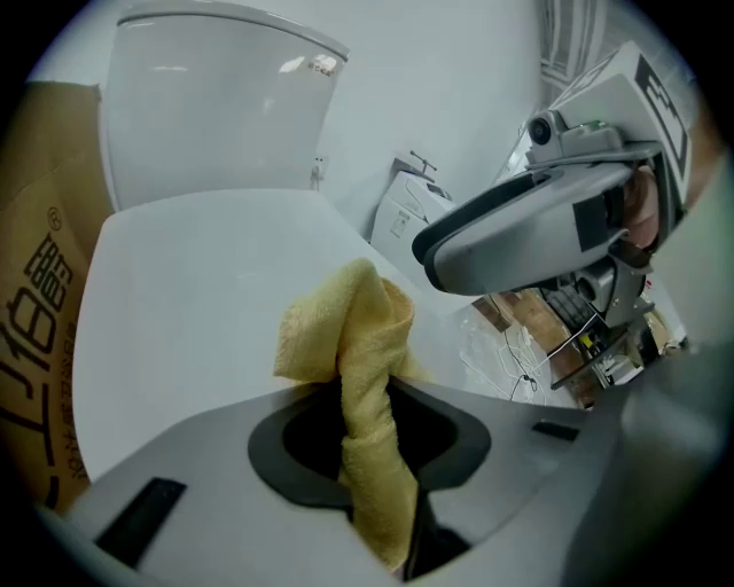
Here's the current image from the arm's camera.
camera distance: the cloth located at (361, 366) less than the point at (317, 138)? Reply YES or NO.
YES.
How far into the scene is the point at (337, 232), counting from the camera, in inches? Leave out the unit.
10.1
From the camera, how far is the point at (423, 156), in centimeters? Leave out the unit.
76.9
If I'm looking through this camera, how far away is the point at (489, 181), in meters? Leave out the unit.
1.662
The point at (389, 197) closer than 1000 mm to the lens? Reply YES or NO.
YES.
